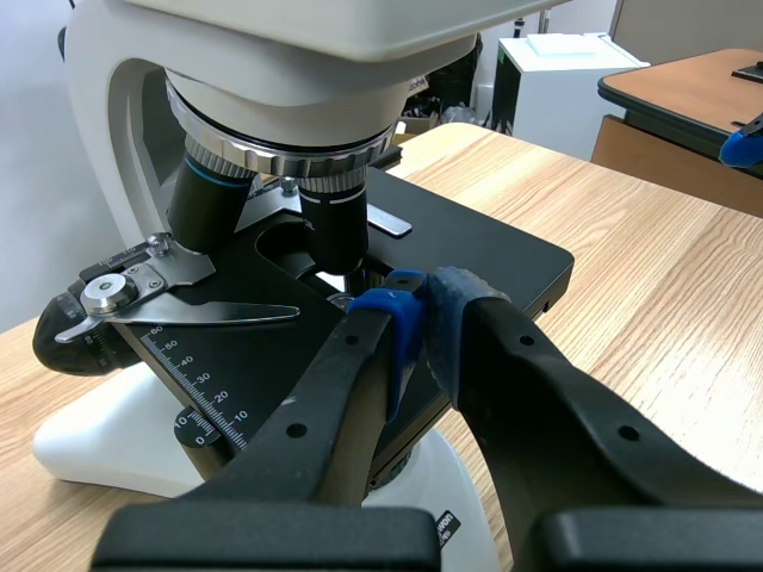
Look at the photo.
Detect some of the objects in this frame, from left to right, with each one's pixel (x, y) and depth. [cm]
1. white microscope: [202, 123], 12.0 cm
2. white cabinet: [545, 91], 165.7 cm
3. brown desk: [663, 303], 42.6 cm
4. brown desk: [674, 128], 75.1 cm

